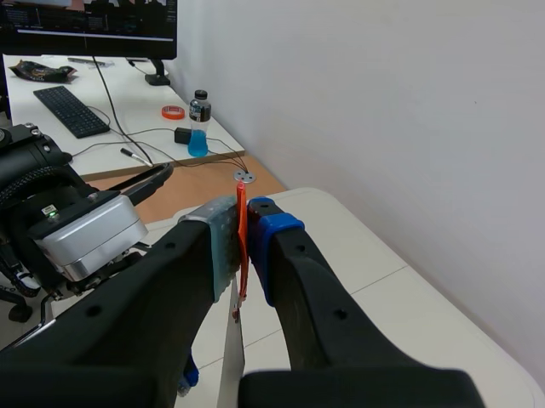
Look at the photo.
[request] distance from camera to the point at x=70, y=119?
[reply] 1148 millimetres
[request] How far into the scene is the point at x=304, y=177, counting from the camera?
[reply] 1014 millimetres
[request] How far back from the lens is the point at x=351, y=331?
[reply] 61 millimetres
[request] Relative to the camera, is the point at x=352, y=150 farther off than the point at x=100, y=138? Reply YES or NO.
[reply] NO
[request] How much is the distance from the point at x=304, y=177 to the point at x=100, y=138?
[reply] 703 millimetres
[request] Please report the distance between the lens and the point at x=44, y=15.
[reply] 1099 millimetres
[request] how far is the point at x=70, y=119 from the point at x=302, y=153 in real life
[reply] 824 millimetres
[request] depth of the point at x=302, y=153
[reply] 994 millimetres
